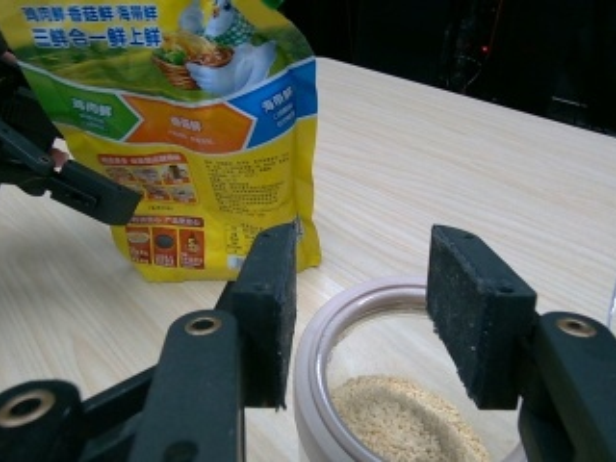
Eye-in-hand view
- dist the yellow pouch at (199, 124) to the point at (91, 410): 176 millimetres
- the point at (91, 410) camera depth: 61 millimetres
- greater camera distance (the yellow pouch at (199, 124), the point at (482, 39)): the point at (482, 39)
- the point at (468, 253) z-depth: 86 millimetres
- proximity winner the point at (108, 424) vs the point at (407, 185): the point at (108, 424)
